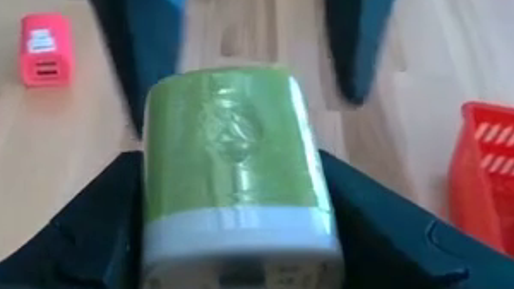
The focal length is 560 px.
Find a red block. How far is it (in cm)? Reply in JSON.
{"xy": [43, 26], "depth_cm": 37.8}
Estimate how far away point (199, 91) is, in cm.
9.5
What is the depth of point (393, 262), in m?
0.068
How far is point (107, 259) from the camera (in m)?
0.065
